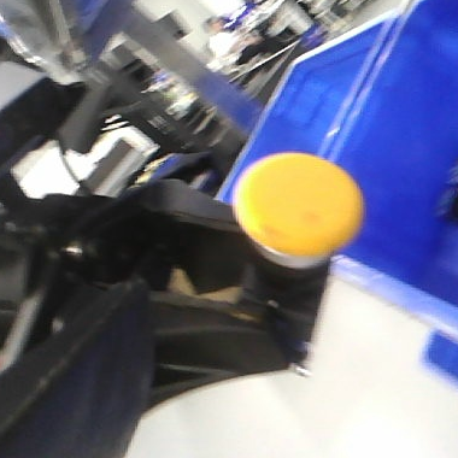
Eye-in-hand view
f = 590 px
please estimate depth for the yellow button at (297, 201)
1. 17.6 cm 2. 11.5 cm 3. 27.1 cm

1.

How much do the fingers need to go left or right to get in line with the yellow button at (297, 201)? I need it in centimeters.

0.8 cm to the left

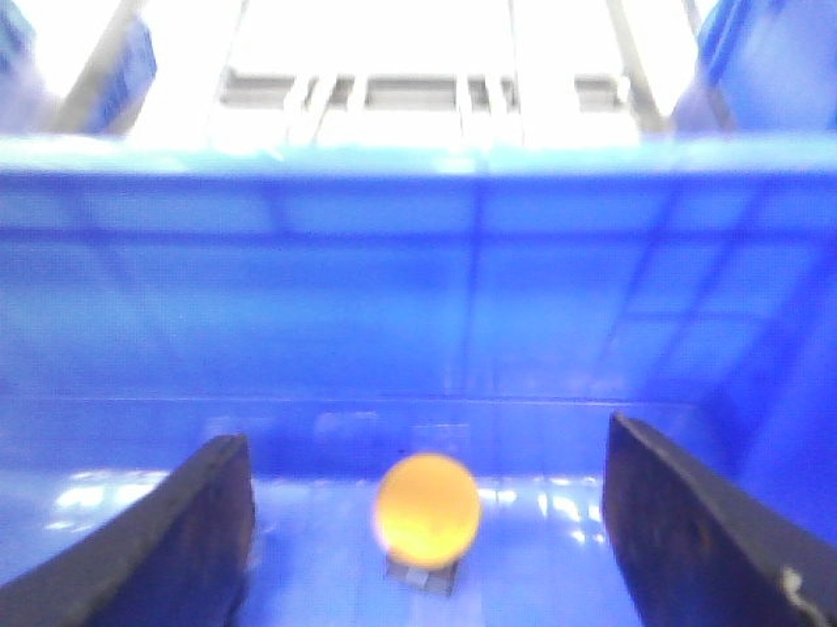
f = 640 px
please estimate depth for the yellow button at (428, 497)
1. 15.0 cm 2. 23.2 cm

2.

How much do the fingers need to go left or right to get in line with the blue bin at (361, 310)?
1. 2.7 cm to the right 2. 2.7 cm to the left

2.

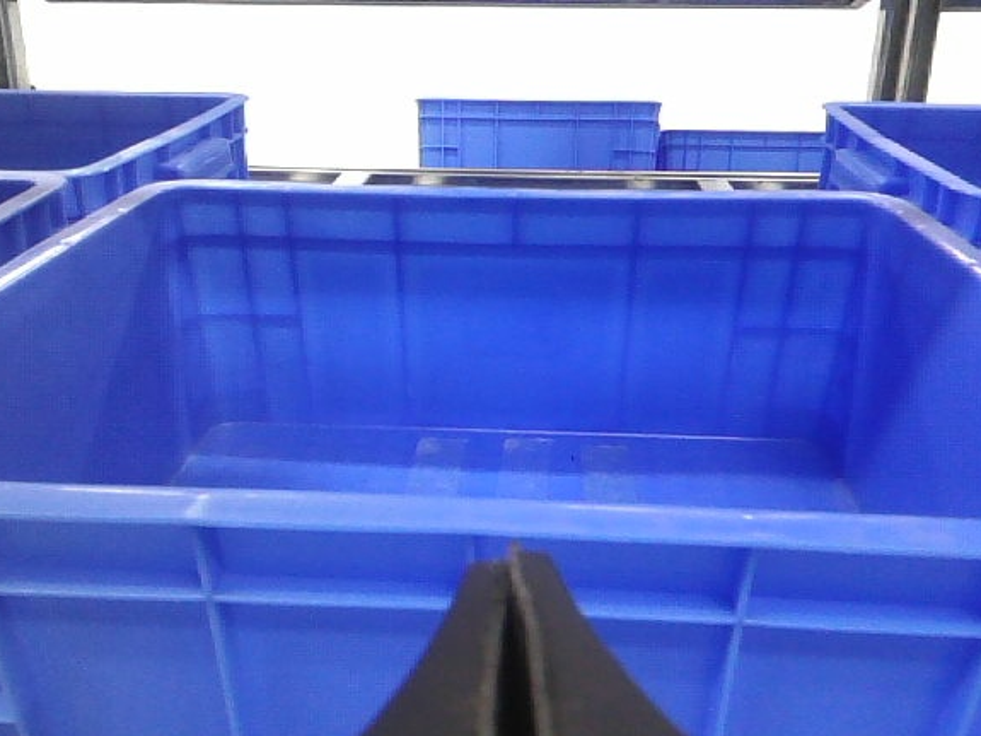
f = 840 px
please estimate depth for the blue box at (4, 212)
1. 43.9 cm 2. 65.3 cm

1.

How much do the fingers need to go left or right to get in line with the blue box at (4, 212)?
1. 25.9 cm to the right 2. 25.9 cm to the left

2.

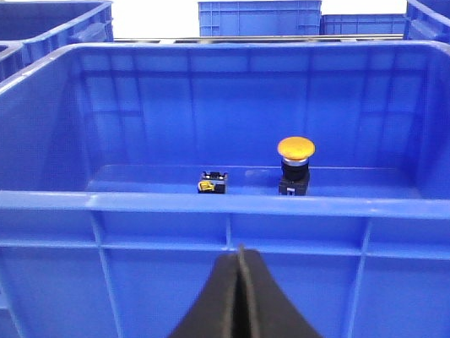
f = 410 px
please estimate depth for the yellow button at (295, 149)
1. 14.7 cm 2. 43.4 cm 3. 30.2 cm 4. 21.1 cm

2.

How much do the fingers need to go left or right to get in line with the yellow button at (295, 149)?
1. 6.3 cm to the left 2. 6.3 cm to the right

2.

